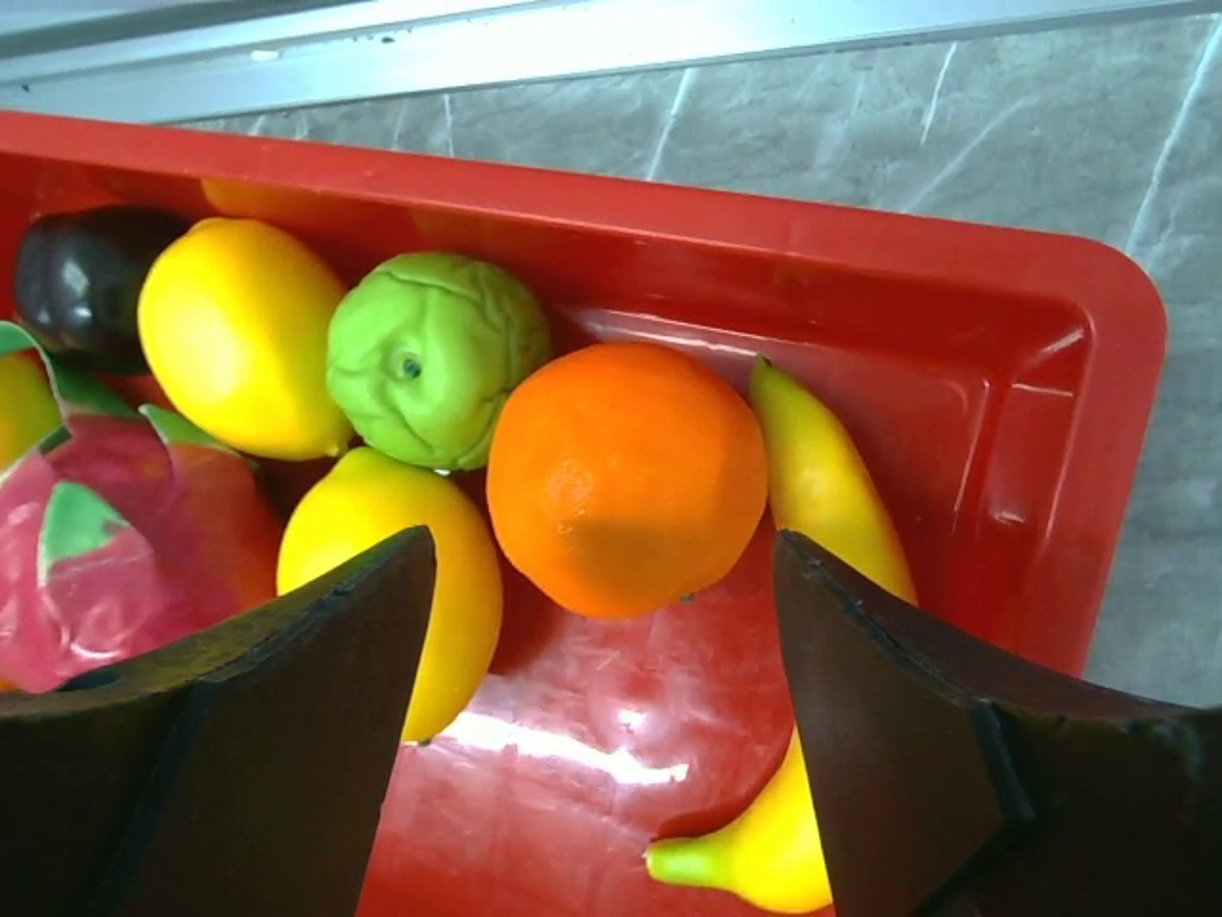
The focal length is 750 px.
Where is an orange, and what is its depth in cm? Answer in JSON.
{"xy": [625, 463], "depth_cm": 17.7}
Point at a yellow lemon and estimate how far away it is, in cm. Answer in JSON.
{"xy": [239, 300], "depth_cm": 22.8}
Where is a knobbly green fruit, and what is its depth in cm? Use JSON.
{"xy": [440, 333], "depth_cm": 20.3}
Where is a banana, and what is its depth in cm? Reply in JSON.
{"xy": [766, 858], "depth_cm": 20.9}
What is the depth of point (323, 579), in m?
0.114
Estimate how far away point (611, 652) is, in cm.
25.1
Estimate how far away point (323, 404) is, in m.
0.241
